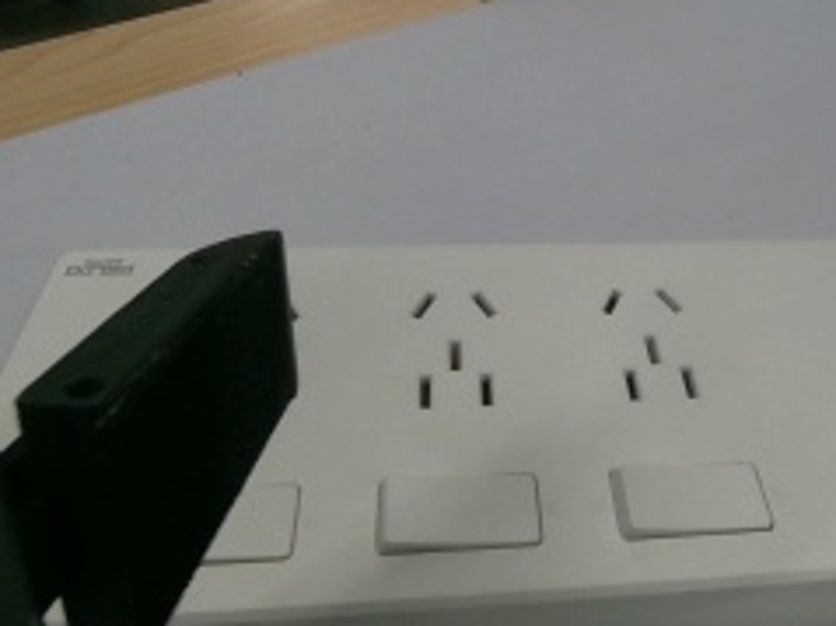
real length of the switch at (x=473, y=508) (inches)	1.1
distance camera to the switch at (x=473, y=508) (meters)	0.138
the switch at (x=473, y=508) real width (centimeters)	1.3
